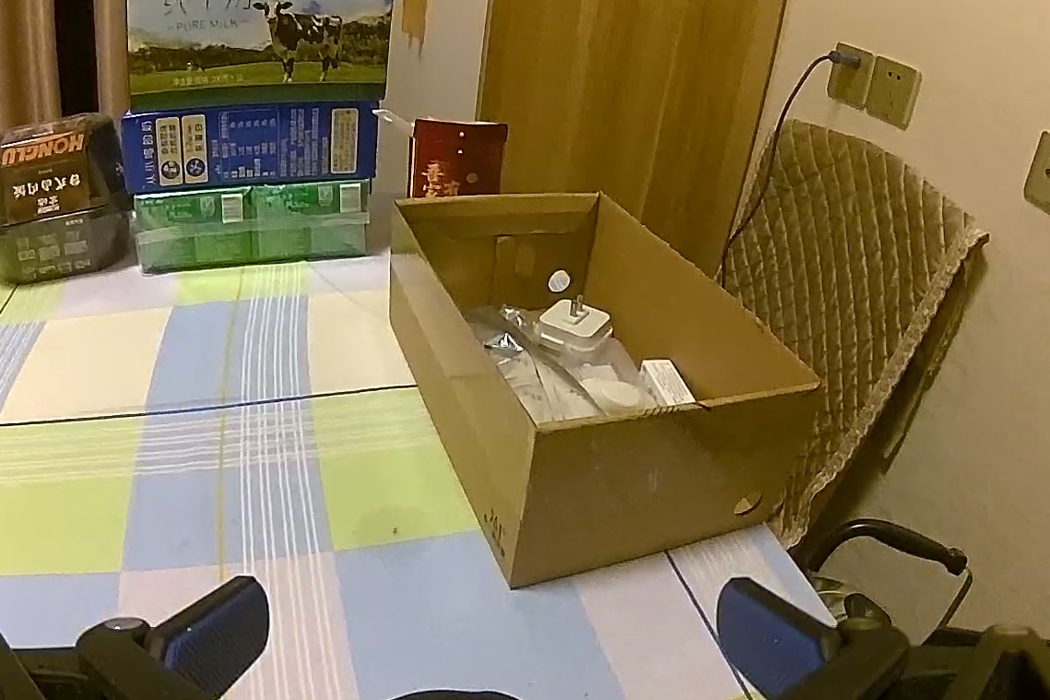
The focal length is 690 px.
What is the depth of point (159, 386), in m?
0.53
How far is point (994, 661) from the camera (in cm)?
7.3
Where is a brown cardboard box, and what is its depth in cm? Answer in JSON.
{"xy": [565, 497], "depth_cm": 36.9}
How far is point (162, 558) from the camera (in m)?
0.40
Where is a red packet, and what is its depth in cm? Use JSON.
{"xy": [453, 156], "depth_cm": 67.7}
